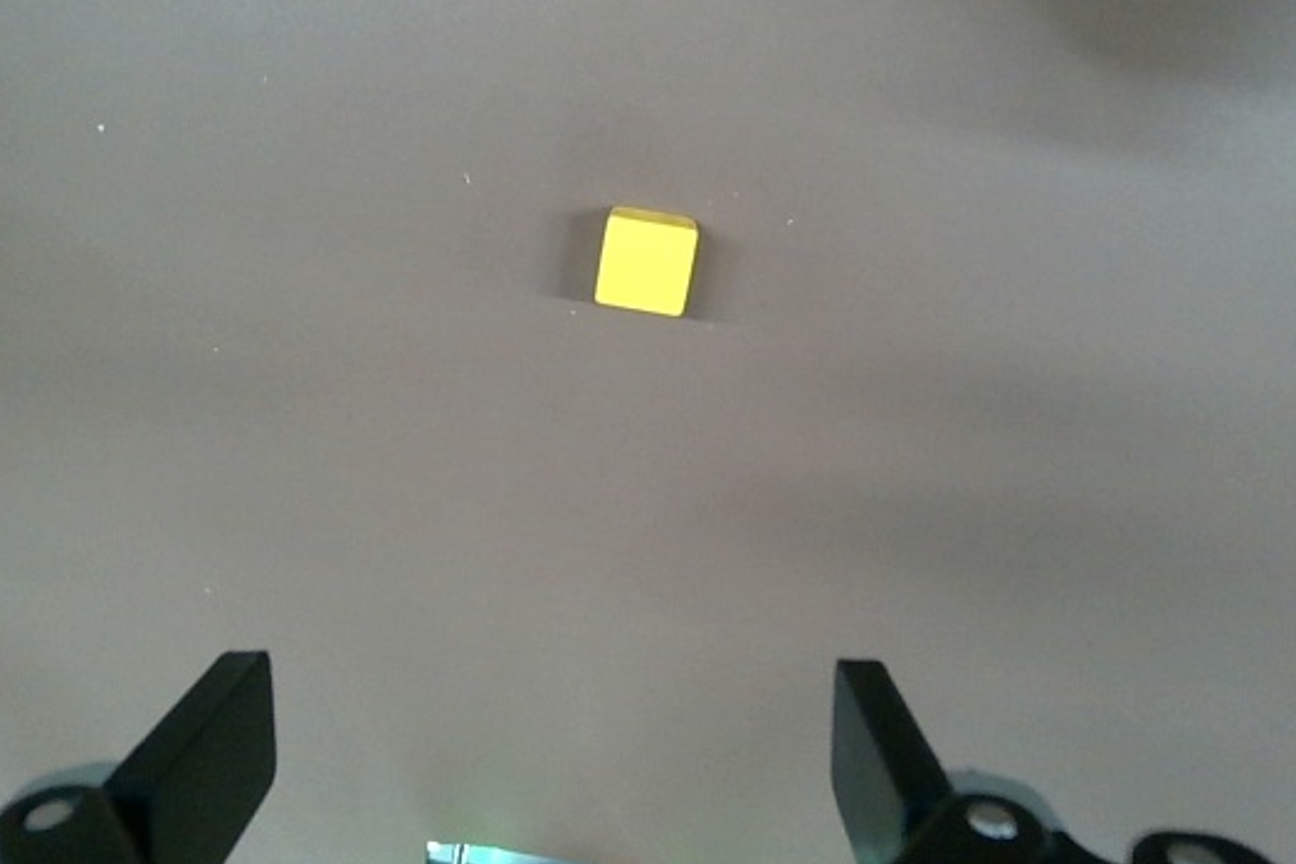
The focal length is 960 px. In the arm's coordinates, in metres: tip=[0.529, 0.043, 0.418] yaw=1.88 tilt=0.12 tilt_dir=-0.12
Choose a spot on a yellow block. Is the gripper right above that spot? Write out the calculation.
Yellow block: at (650, 245)
Going straight down, the gripper lands at: (632, 291)
Offset right in the image: about 0.010 m
Offset up in the image: about 0.026 m
Image right, in the arm's axes = (cos(yaw), sin(yaw)) = (cos(1.88), sin(1.88)) = (-0.304, 0.953)
Image up, in the arm's axes = (-sin(yaw), cos(yaw)) = (-0.953, -0.304)
Move = offset right * image right + offset up * image up = 0.010 * (-0.304, 0.953) + 0.026 * (-0.953, -0.304) = (-0.028, 0.002) m
New position = tip + move = (0.529, 0.043) + (-0.028, 0.002) = (0.501, 0.045) m
Distance to move = sqrt((-0.028)^2 + 0.002^2) = 0.028 m
Lined up (within 0.02 m)? 0.028 >= 0.02, so no
